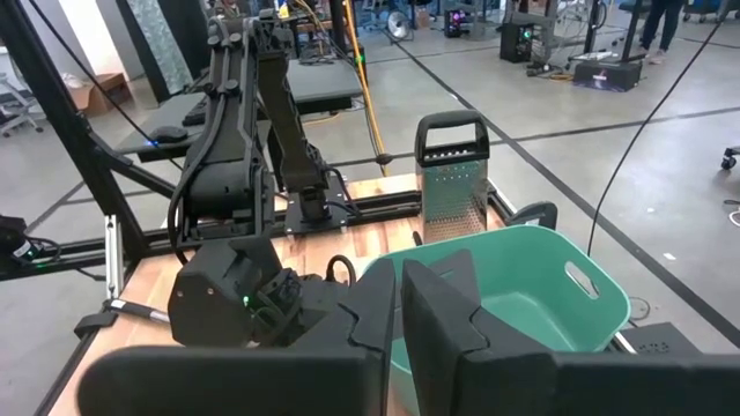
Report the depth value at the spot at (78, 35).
187.7 in from the camera.
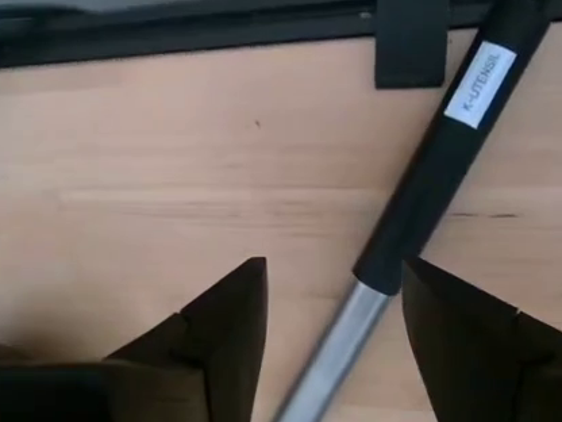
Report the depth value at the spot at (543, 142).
6.2 in from the camera.
